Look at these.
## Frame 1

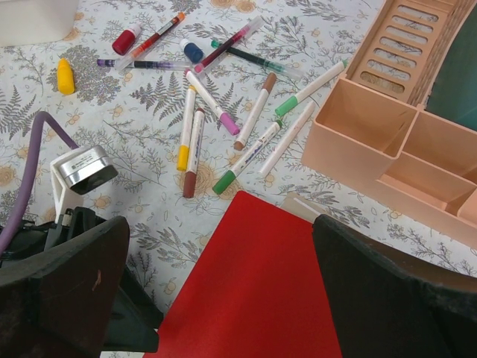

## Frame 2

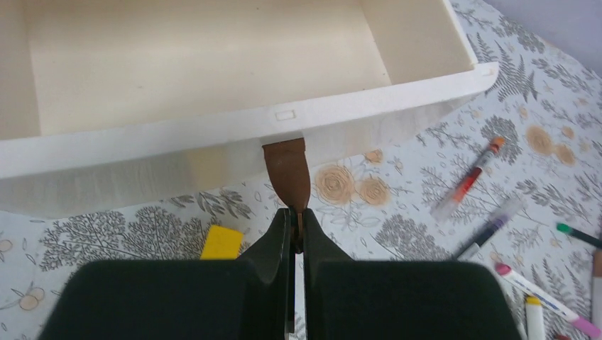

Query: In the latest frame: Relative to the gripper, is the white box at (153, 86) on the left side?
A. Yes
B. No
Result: A.
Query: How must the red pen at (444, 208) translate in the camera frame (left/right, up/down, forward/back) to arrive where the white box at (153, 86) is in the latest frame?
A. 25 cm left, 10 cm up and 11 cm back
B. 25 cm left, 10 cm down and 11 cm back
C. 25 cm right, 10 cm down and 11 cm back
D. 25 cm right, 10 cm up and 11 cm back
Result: A.
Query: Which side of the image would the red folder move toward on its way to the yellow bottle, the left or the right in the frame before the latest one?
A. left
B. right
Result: A.
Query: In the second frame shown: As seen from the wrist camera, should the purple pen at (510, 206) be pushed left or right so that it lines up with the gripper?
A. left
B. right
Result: A.
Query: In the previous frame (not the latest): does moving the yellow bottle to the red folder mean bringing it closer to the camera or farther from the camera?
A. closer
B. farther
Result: A.
